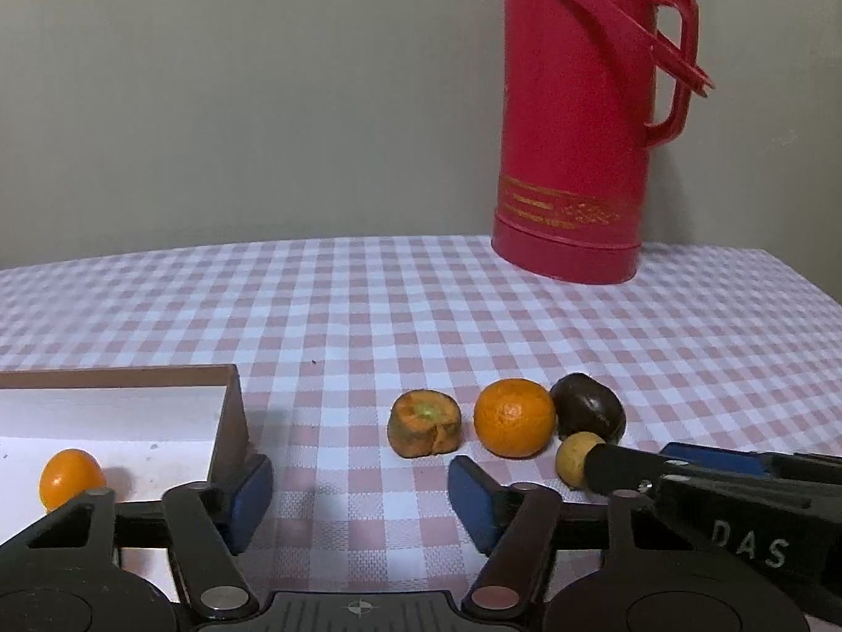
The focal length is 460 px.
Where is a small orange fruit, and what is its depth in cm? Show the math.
Position in the image: (513, 410)
Edge pixels: (514, 379), (514, 458)
Size in pixels = 458 - 379 = 79 px
Physical size ~ 3.6 cm
Distance = focal length * physical size / size in pixels = 460 * 3.6 / 79 = 21.0 cm
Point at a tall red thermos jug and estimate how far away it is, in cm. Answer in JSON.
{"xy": [584, 47], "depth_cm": 26.5}
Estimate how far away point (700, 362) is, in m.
0.26
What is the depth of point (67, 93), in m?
0.39
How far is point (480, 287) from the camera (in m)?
0.36
